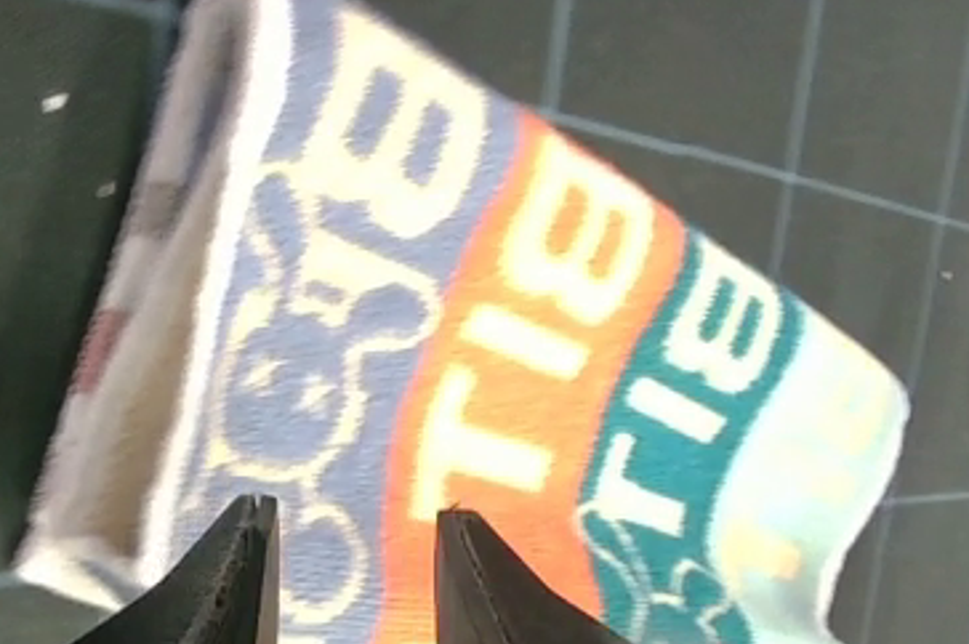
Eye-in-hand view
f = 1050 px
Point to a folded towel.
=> (456, 365)
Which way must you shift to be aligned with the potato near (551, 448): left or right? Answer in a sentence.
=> I don't see a potato.
